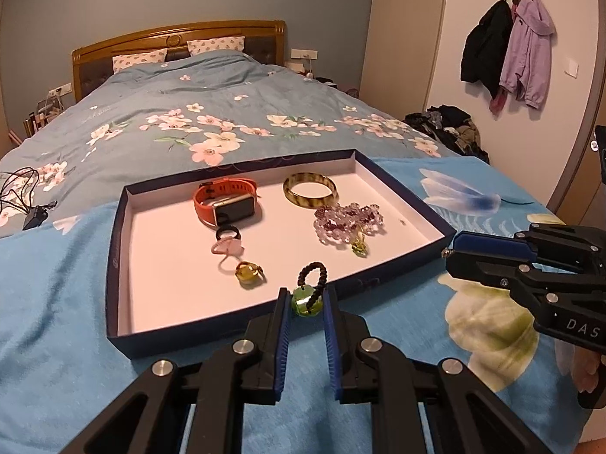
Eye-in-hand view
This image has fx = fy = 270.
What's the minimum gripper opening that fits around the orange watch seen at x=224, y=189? 6.1 centimeters.
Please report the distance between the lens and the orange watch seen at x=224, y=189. 28.4 centimeters.
